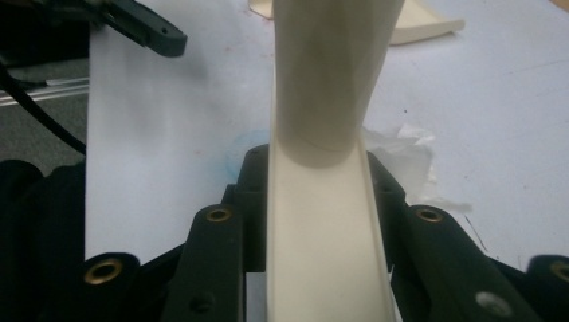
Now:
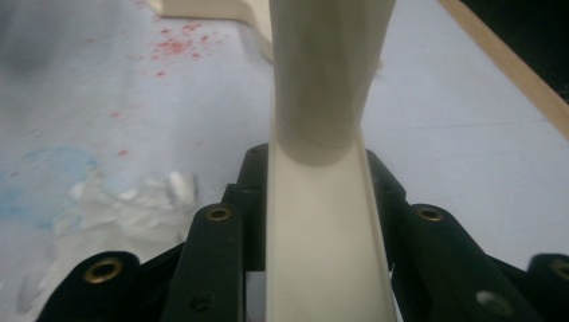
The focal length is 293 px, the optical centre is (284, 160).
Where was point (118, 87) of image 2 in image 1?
[269, 80]
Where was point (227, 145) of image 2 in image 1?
[370, 110]
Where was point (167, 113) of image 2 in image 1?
hidden
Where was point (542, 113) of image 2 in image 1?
out of view
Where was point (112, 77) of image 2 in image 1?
[259, 73]
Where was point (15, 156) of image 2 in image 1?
[228, 141]
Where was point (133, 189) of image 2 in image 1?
hidden
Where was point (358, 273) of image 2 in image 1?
moved
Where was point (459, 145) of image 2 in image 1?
[553, 81]
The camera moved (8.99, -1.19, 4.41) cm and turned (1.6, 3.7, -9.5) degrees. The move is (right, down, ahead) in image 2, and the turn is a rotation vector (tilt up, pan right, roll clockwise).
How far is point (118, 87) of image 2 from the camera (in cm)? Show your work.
Match in image 1: (269, 80)
Lens distortion: small
Corrected for the turn = (269, 80) rotated by (-1.6, -3.7, 9.5) degrees = (263, 85)
Parallax in x = 263 - 118 = 145 px
Pixels from centre = 263 - 284 = -21 px
Depth = (focal length * move right - pixels from centre * move ahead) / parallax = (293 * 8.99 - (-21) * 4.41) / 145 = (2634.07 - (-92.61)) / 145 = 2726.68 / 145 = 18.8 cm
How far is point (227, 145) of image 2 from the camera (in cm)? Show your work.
Match in image 1: (370, 110)
Lens distortion: small
Corrected for the turn = (370, 110) rotated by (-1.6, -3.7, 9.5) degrees = (356, 132)
Parallax in x = 356 - 227 = 129 px
Pixels from centre = 356 - 284 = 72 px
Depth = (focal length * move right - pixels from centre * move ahead) / parallax = (293 * 8.99 - 72 * 4.41) / 129 = (2634.07 - 317.52) / 129 = 2316.55 / 129 = 18.0 cm
